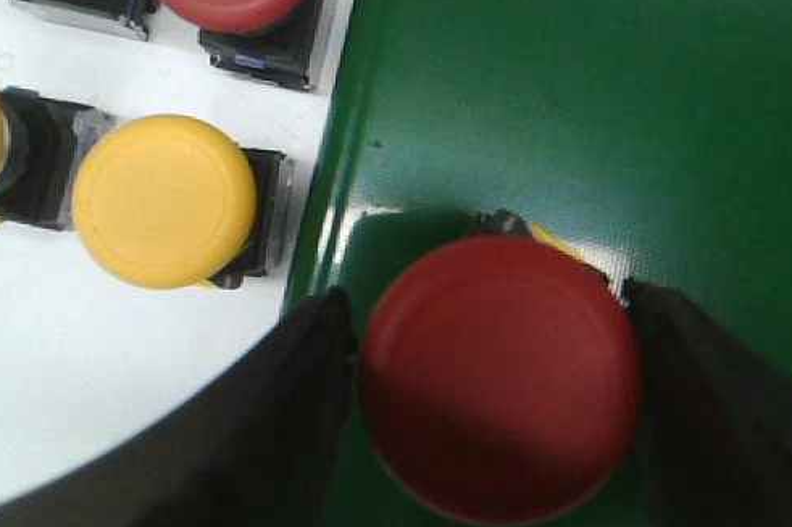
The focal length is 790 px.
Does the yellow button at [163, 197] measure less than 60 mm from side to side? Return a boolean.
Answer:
true
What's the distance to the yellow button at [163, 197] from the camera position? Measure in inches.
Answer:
6.8 in
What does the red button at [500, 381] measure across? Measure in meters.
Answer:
0.039 m
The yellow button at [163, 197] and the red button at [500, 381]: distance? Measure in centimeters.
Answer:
9.9 cm
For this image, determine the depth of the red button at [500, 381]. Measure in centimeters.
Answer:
10.7 cm
